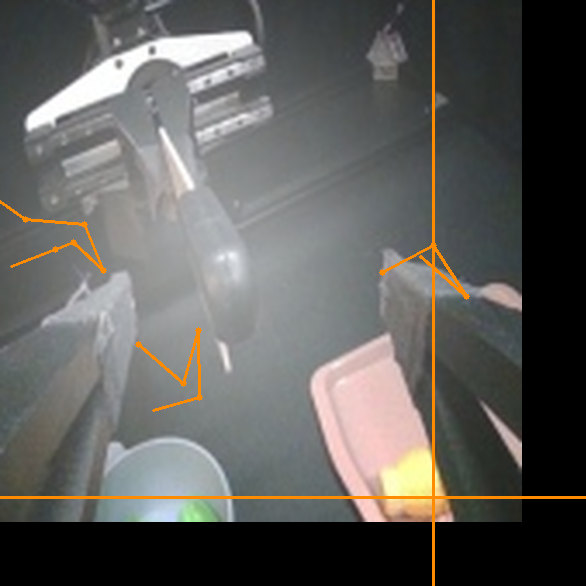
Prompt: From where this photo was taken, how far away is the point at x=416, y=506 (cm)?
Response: about 42.1 centimeters

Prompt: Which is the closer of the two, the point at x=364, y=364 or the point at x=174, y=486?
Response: the point at x=174, y=486

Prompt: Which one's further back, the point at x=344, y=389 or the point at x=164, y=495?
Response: the point at x=344, y=389

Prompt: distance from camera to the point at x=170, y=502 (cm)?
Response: about 45.1 centimeters

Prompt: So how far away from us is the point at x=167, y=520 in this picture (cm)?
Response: about 44.6 centimeters

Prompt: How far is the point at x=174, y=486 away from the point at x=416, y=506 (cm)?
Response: about 19.1 centimeters

